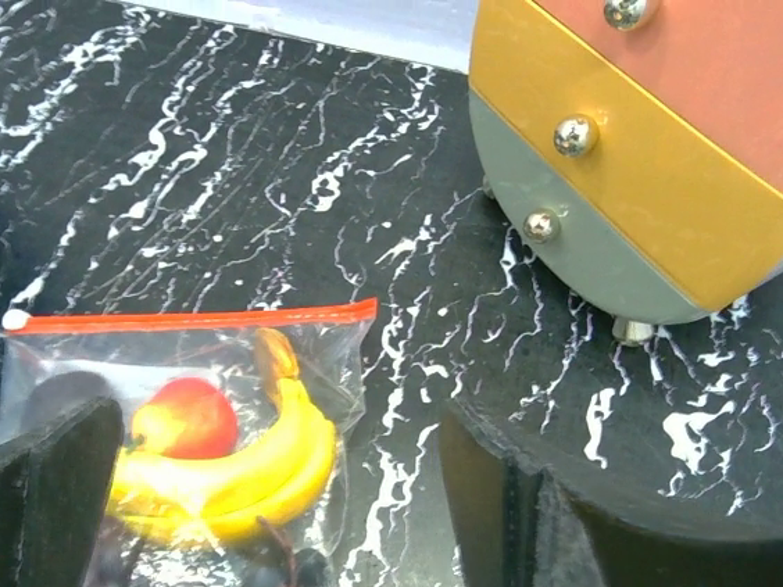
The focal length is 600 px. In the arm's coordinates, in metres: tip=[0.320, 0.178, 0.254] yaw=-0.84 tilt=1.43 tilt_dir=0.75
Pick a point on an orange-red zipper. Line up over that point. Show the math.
Orange-red zipper: pixel (54, 325)
Spot straight below the gripper: (338, 579)
Offset right in the image ≈ -0.206 m
Offset up in the image ≈ 0.184 m
Image right, in the arm's axes = (cos(yaw), sin(yaw)) = (cos(-0.84), sin(-0.84)) = (0.667, -0.745)
Image up, in the arm's axes = (-sin(yaw), cos(yaw)) = (0.745, 0.667)
Move = offset right × image right + offset up × image up = -0.206 × (0.667, -0.745) + 0.184 × (0.745, 0.667) = (0.000, 0.276) m
New position = tip + move = (0.320, 0.178) + (0.000, 0.276) = (0.320, 0.454) m
Length of the move = √(0.000² + 0.276²) = 0.276 m
Lined up before moving (within 0.02 m)? 0.276 ≥ 0.02, so no
